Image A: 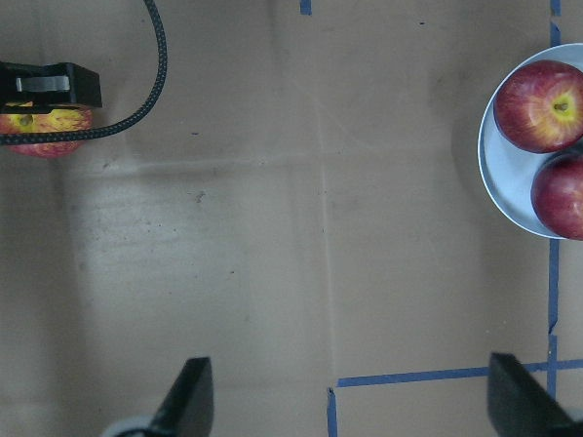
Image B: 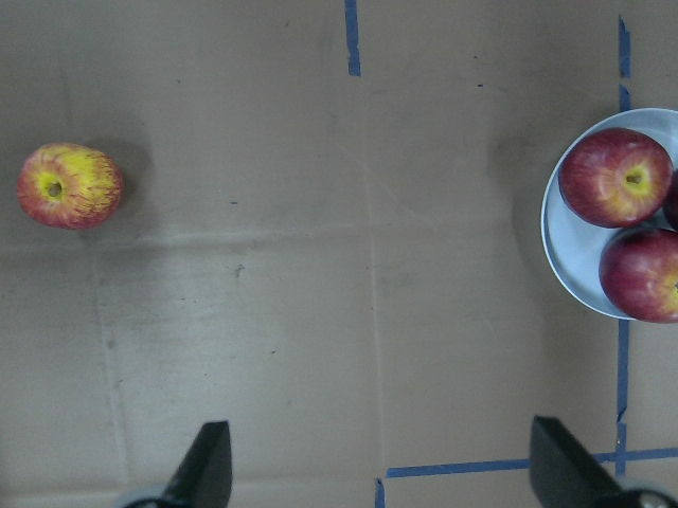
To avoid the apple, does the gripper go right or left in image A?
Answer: Left.
